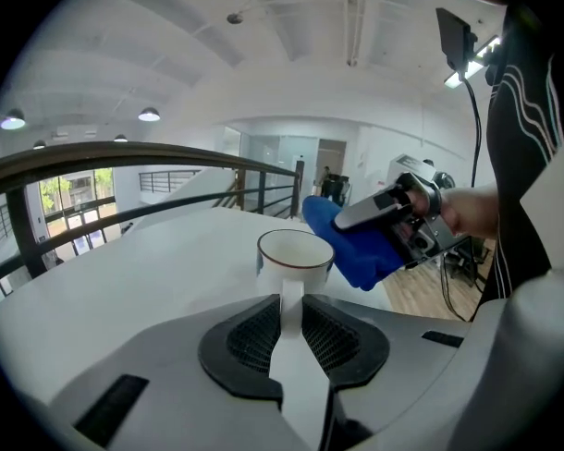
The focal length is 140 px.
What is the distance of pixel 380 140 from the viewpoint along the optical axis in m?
2.160

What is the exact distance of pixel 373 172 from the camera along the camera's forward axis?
91.09 inches

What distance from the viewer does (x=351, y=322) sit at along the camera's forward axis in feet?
0.195

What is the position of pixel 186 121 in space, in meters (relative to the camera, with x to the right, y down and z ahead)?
(-2.900, -3.117, 3.190)

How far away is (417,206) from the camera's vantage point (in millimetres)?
123

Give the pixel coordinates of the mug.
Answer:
(295, 260)

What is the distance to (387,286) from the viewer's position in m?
1.280

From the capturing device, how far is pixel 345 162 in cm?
416.8

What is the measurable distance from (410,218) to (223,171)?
3.361 m

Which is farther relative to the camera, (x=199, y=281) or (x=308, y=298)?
(x=199, y=281)

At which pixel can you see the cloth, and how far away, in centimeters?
(359, 250), 13.7 centimeters

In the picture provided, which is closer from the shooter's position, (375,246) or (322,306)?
(322,306)

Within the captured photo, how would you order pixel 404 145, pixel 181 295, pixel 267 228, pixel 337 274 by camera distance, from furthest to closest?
pixel 404 145
pixel 267 228
pixel 337 274
pixel 181 295

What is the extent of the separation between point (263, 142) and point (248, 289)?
5571mm

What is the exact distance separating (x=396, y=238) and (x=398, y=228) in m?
0.014

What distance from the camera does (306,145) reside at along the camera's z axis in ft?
14.414

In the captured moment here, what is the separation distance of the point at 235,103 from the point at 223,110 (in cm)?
38.7

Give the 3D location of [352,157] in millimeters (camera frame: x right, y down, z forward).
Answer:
(2240, -2192, 3913)

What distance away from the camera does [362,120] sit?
84.78 inches
